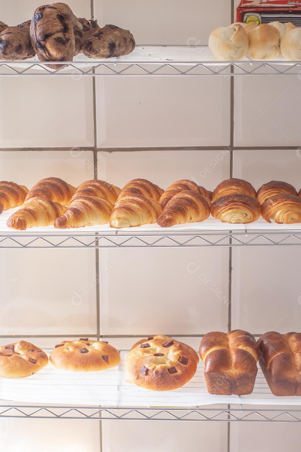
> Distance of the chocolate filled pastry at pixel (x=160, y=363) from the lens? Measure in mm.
1084 mm
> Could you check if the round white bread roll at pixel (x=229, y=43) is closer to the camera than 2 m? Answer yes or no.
yes
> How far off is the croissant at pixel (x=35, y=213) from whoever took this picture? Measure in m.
1.020 m
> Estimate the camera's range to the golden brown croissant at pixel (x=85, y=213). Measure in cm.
102.2 cm
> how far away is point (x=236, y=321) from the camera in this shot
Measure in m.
1.228 m
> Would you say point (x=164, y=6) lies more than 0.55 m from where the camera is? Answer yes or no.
yes
